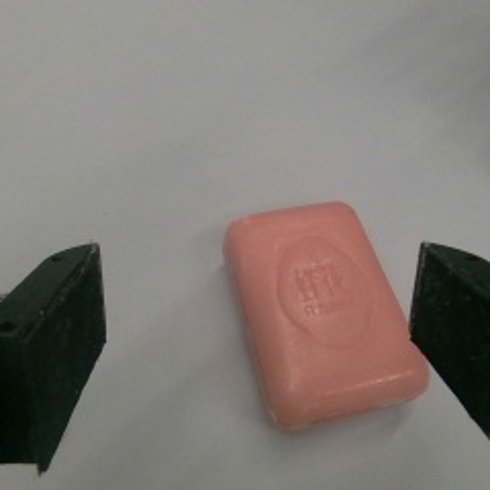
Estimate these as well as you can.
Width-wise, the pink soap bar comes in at five centimetres.
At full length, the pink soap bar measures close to seven centimetres.
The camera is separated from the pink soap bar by fourteen centimetres.
